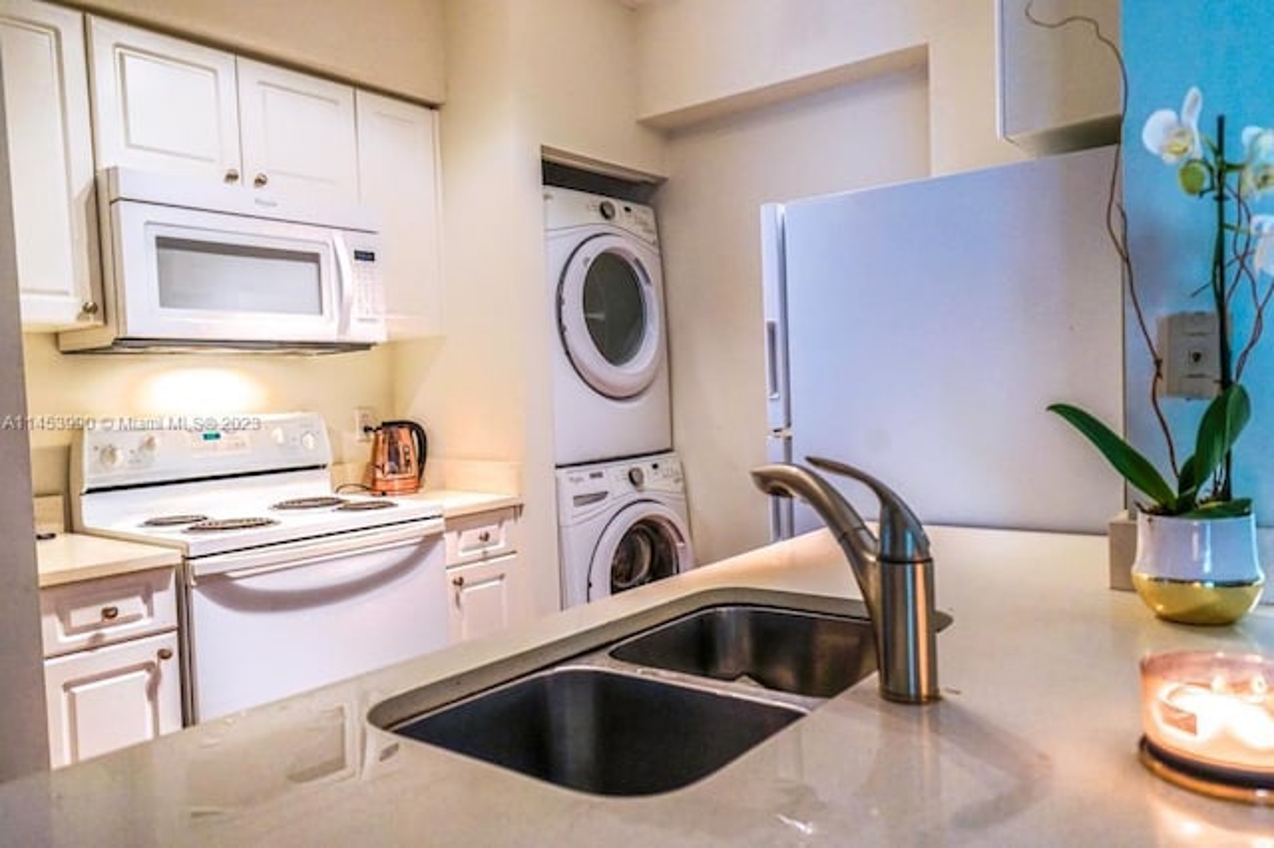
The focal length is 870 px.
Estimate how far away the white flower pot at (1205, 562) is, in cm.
109.2
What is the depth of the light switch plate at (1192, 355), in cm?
132.7
